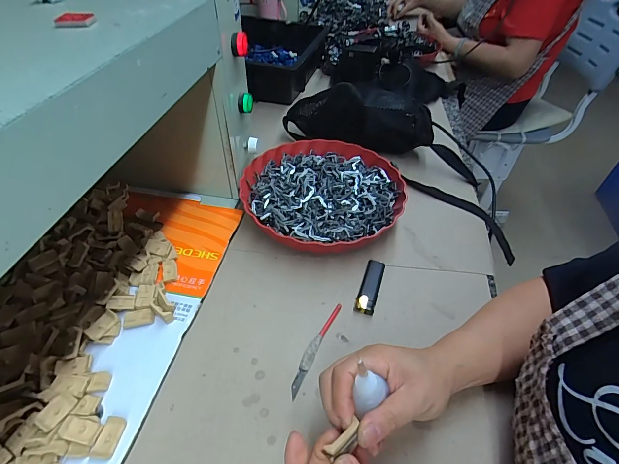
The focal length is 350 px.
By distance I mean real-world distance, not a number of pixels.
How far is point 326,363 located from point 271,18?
1.035 meters

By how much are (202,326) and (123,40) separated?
0.294m

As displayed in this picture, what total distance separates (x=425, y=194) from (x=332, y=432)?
1.418 feet

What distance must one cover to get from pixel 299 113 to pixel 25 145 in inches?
22.19

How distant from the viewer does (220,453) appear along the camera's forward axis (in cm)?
31.8

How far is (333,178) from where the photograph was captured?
0.578 meters

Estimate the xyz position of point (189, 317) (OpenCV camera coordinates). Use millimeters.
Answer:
(-139, 99, 400)

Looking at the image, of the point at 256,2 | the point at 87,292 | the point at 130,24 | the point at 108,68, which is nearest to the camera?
the point at 108,68

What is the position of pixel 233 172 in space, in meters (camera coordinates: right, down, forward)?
(-0.115, -0.090, 0.522)

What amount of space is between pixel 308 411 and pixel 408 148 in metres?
0.509

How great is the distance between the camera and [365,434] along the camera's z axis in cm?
24.4

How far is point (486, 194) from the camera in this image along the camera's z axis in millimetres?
1492

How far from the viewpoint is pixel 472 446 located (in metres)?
0.321

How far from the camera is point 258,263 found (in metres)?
0.481

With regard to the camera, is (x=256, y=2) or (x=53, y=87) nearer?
(x=53, y=87)

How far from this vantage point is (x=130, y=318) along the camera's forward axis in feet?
1.275

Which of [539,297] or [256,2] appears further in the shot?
[256,2]

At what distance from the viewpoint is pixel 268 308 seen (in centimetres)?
43.1

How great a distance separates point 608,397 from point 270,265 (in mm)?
362

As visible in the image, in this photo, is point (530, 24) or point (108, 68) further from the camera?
point (530, 24)

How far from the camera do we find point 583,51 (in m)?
1.322

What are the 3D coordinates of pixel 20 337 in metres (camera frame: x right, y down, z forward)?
(-0.304, 0.111, 0.363)

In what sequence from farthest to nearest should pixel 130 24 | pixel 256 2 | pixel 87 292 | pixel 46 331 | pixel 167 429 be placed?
pixel 256 2 → pixel 87 292 → pixel 46 331 → pixel 167 429 → pixel 130 24
